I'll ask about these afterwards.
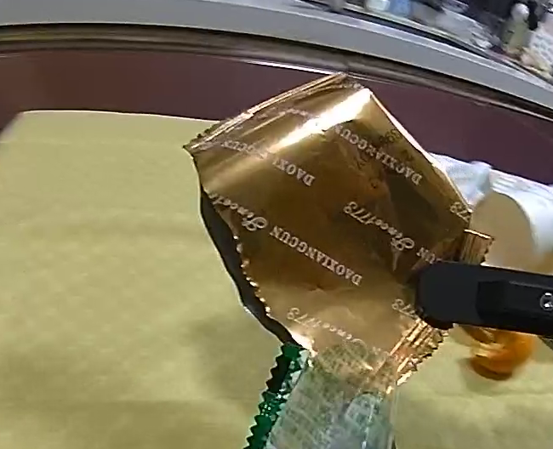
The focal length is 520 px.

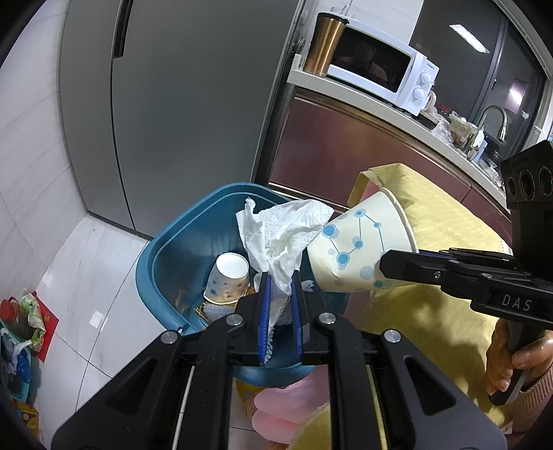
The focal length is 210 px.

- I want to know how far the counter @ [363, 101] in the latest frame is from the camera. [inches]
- 19 inches
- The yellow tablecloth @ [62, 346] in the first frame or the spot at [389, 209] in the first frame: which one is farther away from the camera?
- The yellow tablecloth @ [62, 346] in the first frame
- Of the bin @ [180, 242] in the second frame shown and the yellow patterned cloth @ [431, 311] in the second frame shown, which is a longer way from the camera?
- The bin
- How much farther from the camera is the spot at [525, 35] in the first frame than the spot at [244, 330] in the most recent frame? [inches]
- 65 inches
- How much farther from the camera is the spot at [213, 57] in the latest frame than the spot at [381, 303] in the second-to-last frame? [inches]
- 8 inches
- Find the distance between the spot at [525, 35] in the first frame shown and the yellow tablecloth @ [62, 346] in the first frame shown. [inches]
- 79 inches
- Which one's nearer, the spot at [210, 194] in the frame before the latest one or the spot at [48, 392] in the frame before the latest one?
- The spot at [210, 194] in the frame before the latest one
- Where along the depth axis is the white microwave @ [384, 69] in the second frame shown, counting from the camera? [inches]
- 21 inches
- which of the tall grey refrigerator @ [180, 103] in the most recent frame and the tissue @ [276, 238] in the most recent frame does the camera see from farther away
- The tall grey refrigerator
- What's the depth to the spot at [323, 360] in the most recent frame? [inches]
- 3 inches
